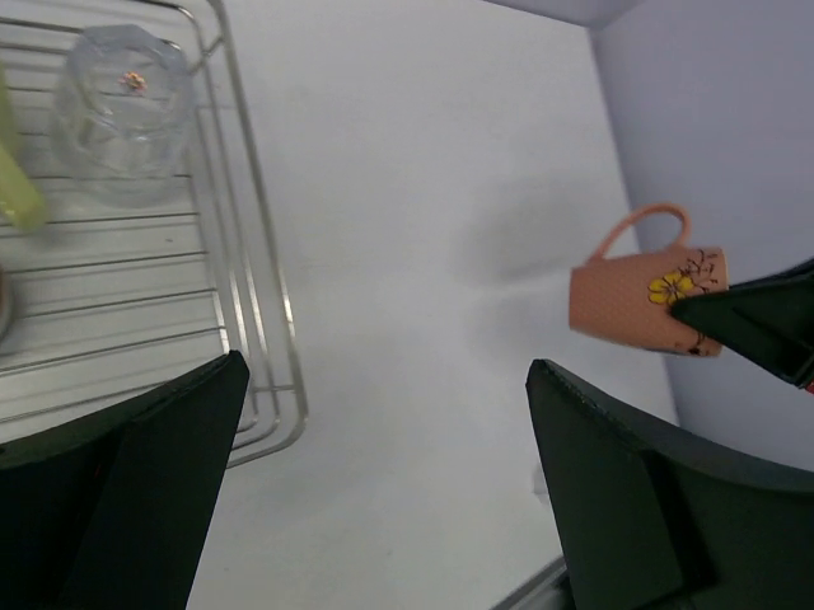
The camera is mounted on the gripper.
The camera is 41.2 centimeters above the work surface.
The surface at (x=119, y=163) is 7.0 centimeters above the work surface.
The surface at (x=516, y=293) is 0.0 centimeters above the work surface.
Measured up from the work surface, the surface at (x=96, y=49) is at 11.4 centimeters.
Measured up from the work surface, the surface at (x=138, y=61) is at 11.3 centimeters.
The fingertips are 28.5 centimeters off the work surface.
